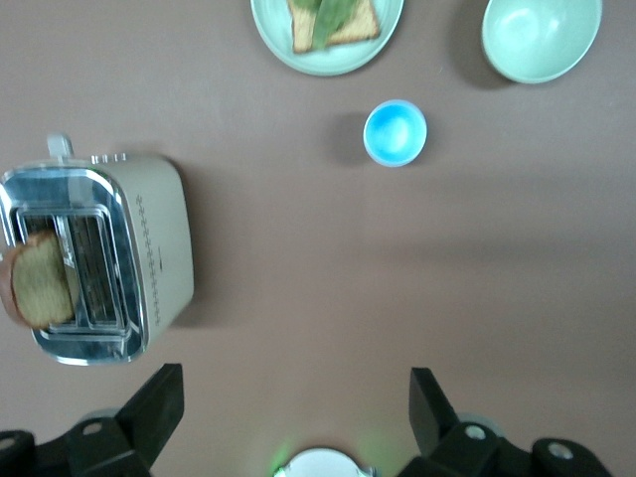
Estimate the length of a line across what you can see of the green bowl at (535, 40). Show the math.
Physical size ~ 12.8 cm
Edges: (482, 41), (591, 41)
Size in pixels = 591 - 482 = 109 px
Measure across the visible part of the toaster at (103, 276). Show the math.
Physical size ~ 25.5 cm
Edges: (85, 158), (116, 362)
Size in pixels = sqrt((116 - 85)**2 + (362 - 158)**2) = 206 px
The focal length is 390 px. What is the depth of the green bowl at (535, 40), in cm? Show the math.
Distance = focal length * physical size / size in pixels = 390 * 12.8 / 109 = 45.8 cm
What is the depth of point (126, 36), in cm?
54.3
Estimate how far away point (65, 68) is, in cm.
56.0
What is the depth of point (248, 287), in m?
0.636
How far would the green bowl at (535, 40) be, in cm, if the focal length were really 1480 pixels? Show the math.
Distance = focal length * physical size / size in pixels = 1480 * 12.8 / 109 = 173.8 cm
